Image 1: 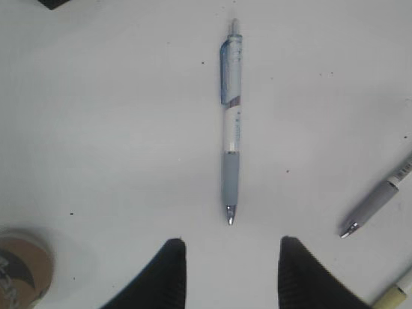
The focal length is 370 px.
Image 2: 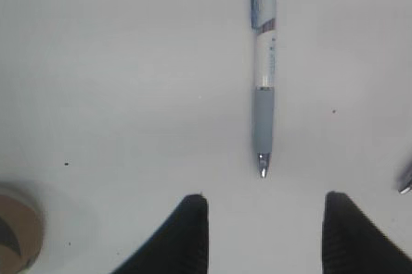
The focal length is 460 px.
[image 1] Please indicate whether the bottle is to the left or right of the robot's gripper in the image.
left
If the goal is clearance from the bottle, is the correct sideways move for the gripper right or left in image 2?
right
